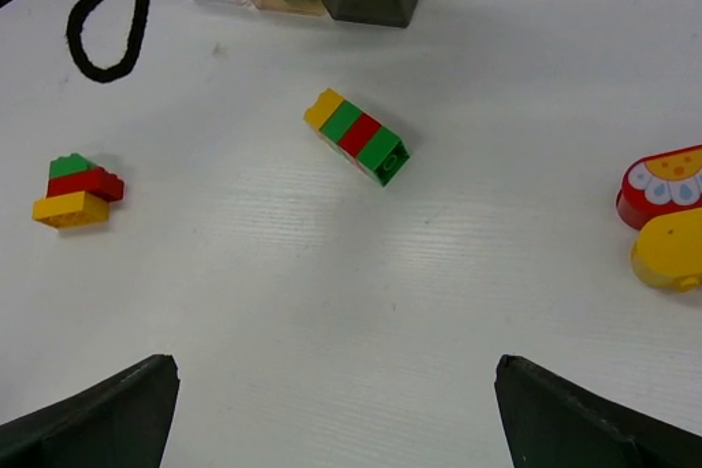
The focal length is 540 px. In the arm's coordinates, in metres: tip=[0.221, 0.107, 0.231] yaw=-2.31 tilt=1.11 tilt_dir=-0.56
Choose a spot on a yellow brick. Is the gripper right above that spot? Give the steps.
Yellow brick: at (78, 210)
Spot straight below the gripper: (459, 393)
Gap right in the picture: about -0.326 m
Gap up in the picture: about 0.166 m
Picture right, in the arm's axes = (cos(yaw), sin(yaw)) = (cos(-2.31), sin(-2.31)) = (-0.674, -0.739)
Picture up, in the arm's axes = (-sin(yaw), cos(yaw)) = (0.739, -0.674)
Move = gap right * picture right + gap up * picture up = -0.326 * (-0.674, -0.739) + 0.166 * (0.739, -0.674) = (0.342, 0.129) m
Goal = tip + move = (0.221, 0.107) + (0.342, 0.129) = (0.563, 0.236) m
Distance to move = sqrt(0.342^2 + 0.129^2) = 0.366 m
Lined up (within 0.02 m)? 0.366 >= 0.02, so no
